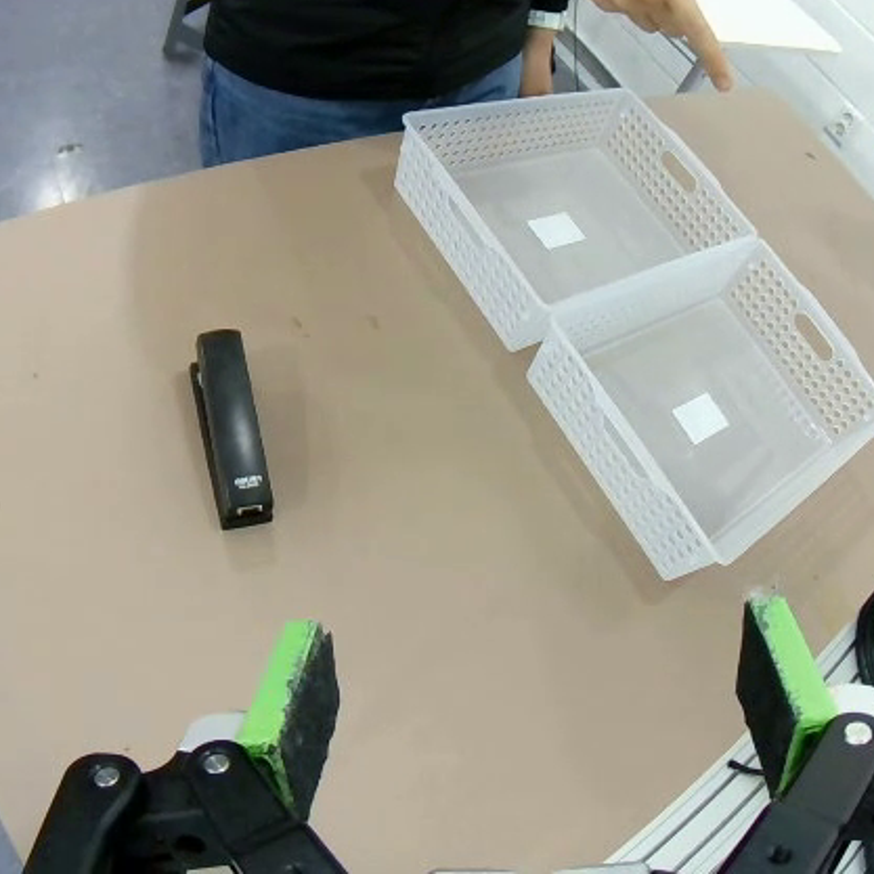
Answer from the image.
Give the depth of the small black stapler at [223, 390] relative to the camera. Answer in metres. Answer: Looks like 0.426m.
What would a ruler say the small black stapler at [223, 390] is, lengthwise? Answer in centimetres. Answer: Best guess, 12.0cm.
